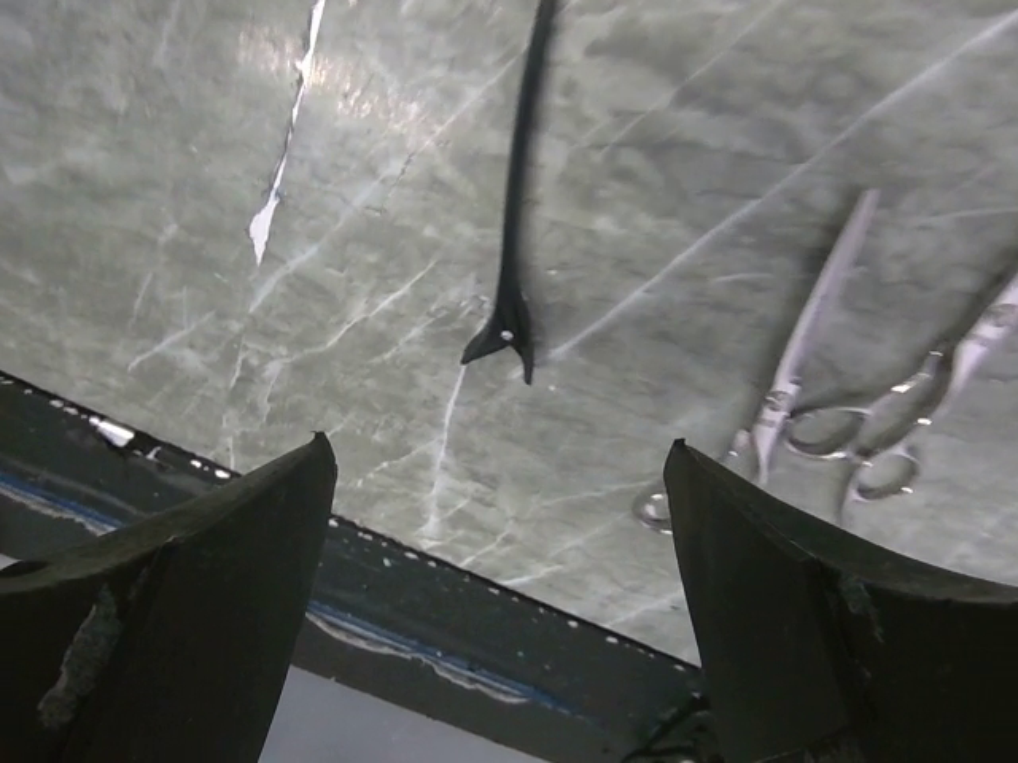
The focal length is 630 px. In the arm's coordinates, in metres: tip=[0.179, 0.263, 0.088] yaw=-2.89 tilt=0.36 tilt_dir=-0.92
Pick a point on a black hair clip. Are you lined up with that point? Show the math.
Black hair clip: at (517, 191)
Going straight down, the gripper lands at: (540, 318)
Gap right in the picture ≈ -0.007 m
Gap up in the picture ≈ 0.043 m
Picture right, in the arm's axes = (cos(yaw), sin(yaw)) = (cos(-2.89), sin(-2.89)) = (-0.969, -0.249)
Picture up, in the arm's axes = (-sin(yaw), cos(yaw)) = (0.249, -0.969)
Move = gap right * picture right + gap up * picture up = -0.007 * (-0.969, -0.249) + 0.043 * (0.249, -0.969) = (0.017, -0.040) m
Goal = tip + move = (0.179, 0.263) + (0.017, -0.040) = (0.196, 0.223) m
Distance to move = sqrt(0.017^2 + (-0.040)^2) = 0.043 m
Lined up (within 0.02 m)? 0.043 >= 0.02, so no
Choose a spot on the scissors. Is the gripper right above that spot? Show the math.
Scissors: at (791, 367)
Going straight down, the gripper lands at: (540, 318)
Gap right in the picture ≈ 0.086 m
Gap up in the picture ≈ -0.013 m
Picture right, in the arm's axes = (cos(yaw), sin(yaw)) = (cos(-2.89), sin(-2.89)) = (-0.969, -0.249)
Picture up, in the arm's axes = (-sin(yaw), cos(yaw)) = (0.249, -0.969)
Move = gap right * picture right + gap up * picture up = 0.086 * (-0.969, -0.249) + (-0.013) * (0.249, -0.969) = (-0.087, -0.009) m
Goal = tip + move = (0.179, 0.263) + (-0.087, -0.009) = (0.092, 0.254) m
Distance to move = sqrt((-0.087)^2 + (-0.009)^2) = 0.087 m
Lined up (within 0.02 m)? 0.087 >= 0.02, so no
